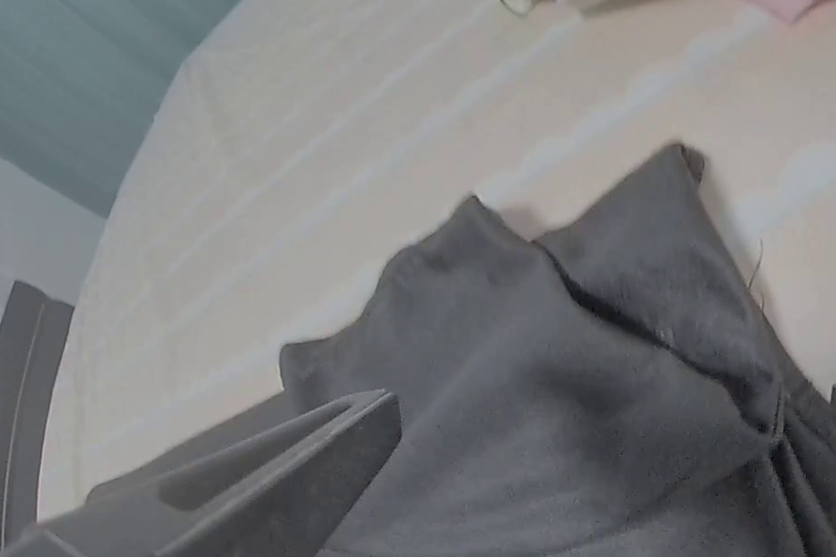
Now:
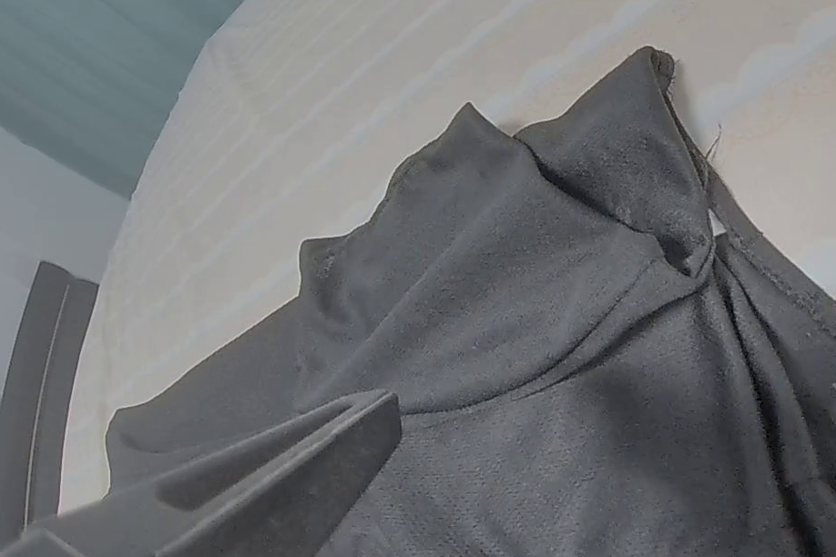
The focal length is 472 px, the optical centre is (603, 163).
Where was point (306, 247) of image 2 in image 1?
[286, 350]
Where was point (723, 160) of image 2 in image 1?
[767, 286]
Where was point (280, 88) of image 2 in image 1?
[255, 130]
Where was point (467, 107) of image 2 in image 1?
[471, 199]
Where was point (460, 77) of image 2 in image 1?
[451, 147]
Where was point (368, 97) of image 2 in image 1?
[348, 157]
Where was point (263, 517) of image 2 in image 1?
on the gripper
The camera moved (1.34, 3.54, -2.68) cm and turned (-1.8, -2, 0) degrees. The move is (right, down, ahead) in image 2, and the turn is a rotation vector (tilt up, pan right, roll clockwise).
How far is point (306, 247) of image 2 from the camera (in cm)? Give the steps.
Match in image 1: (286, 350)
Lens distortion: too large to triangulate
Depth ≈ 22.1 cm
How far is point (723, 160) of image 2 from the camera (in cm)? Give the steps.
Match in image 1: (767, 286)
Lens distortion: too large to triangulate
Depth ≈ 16.8 cm
